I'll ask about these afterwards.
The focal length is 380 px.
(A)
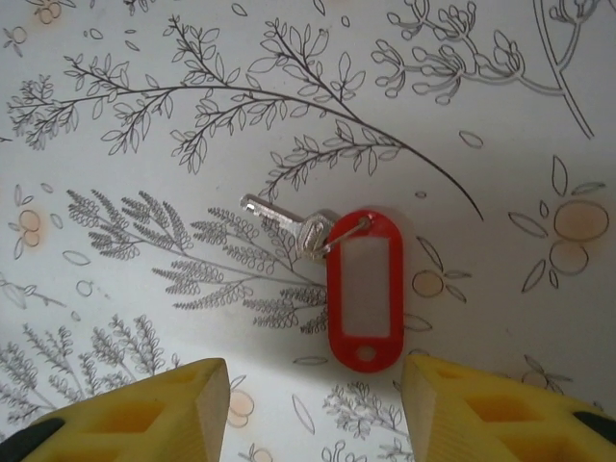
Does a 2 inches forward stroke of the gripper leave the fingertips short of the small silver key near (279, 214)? no
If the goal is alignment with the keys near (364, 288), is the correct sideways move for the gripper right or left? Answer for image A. right
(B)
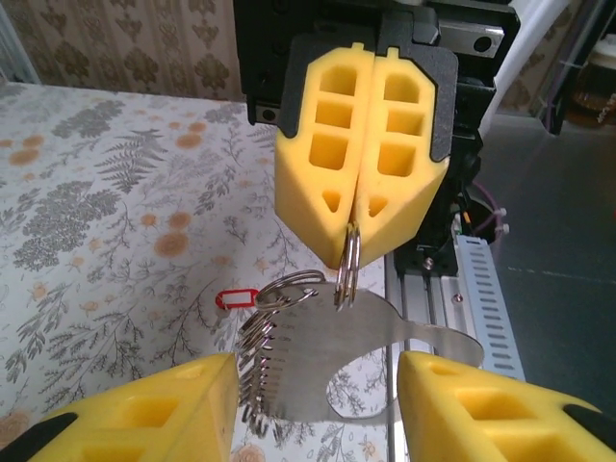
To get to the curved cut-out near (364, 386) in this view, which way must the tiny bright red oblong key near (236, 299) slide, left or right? right
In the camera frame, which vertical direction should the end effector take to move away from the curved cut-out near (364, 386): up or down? up
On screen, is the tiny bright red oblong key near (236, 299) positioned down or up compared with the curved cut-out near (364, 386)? up
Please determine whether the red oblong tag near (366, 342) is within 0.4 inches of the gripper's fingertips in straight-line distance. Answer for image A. no
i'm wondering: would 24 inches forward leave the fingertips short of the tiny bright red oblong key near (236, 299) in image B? no
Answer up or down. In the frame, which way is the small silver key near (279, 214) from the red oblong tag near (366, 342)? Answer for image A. up
